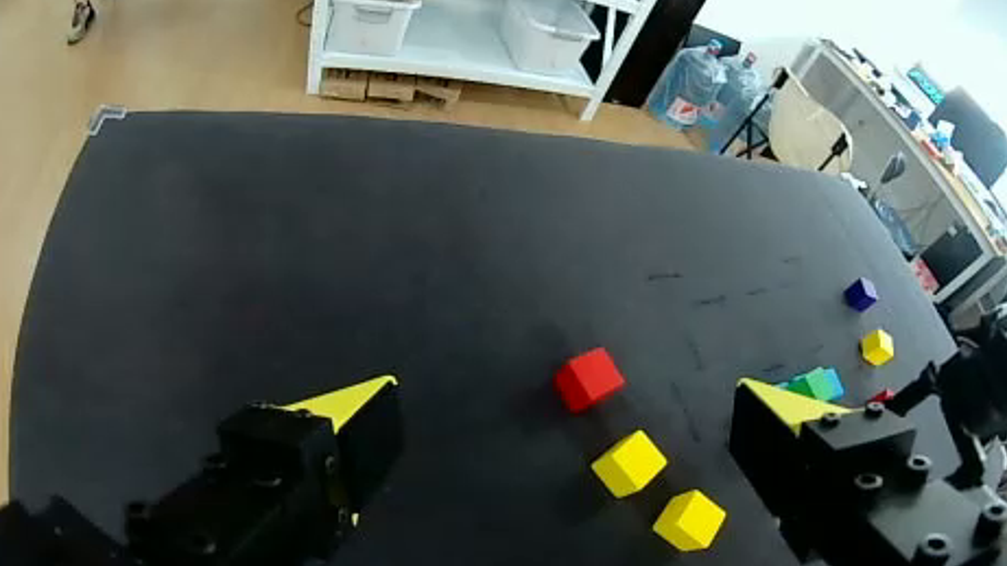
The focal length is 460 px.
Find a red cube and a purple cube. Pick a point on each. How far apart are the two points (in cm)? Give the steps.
Red cube: at (590, 376), depth: about 28.1 cm
Purple cube: at (861, 296), depth: about 50.4 cm
Offset across the image: about 37.0 cm
Depth offset = 50.4 - 28.1 = 22.3 cm
Total distance = sqrt(offset across the image^2 + depth offset^2) = sqrt(37.0^2 + 22.3^2) = 43.2 cm
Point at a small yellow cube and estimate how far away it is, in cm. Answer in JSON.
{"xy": [877, 348], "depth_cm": 44.2}
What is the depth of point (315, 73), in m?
1.33
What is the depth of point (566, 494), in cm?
24.9
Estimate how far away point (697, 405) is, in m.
0.33
